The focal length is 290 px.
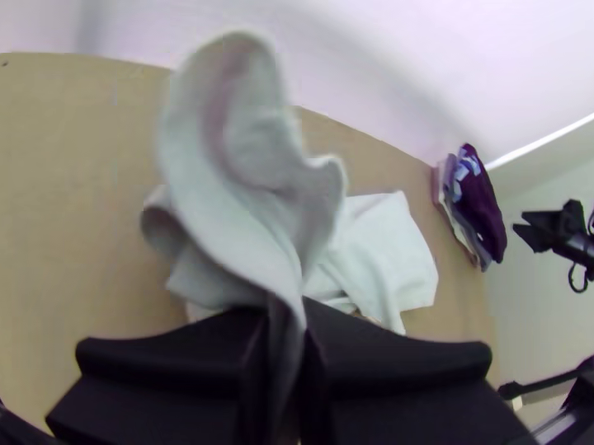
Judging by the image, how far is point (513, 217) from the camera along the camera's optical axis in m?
1.621

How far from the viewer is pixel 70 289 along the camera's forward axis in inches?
7.27

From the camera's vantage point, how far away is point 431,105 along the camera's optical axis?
2.005ft

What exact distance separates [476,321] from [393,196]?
0.501 m

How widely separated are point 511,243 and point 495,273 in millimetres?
250

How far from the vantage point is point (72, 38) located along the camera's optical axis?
9.91 inches

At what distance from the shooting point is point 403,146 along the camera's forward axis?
761mm

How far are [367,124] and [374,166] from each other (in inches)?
7.49

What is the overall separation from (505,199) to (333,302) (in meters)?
1.907

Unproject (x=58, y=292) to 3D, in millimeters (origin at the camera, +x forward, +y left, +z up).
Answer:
(177, 205, -60)

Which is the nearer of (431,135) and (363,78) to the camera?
(363,78)

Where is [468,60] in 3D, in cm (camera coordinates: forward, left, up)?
(45.1, -36.8, 34.3)

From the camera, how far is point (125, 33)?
29.3 cm

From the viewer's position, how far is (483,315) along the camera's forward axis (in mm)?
703

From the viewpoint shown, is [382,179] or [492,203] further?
[492,203]

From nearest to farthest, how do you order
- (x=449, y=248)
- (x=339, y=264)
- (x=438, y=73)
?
(x=339, y=264) → (x=438, y=73) → (x=449, y=248)

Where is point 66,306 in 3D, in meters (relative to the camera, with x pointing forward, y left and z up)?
(0.178, 0.198, -0.072)

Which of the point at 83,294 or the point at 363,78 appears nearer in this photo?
the point at 83,294

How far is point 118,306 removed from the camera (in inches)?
8.21

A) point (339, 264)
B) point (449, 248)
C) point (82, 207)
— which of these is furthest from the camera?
point (449, 248)

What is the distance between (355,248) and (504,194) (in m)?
1.590

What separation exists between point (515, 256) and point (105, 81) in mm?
2266

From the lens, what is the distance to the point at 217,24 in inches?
13.22
